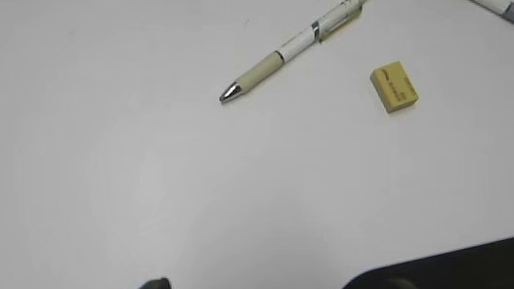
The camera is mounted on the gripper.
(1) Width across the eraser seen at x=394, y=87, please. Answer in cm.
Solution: 2.3 cm.
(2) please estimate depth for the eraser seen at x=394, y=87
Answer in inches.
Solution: 13.4 in.
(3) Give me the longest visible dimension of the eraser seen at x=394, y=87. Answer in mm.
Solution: 34 mm.
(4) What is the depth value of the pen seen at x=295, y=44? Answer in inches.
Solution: 13.7 in.
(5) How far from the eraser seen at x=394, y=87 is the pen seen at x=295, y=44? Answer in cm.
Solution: 7.7 cm.
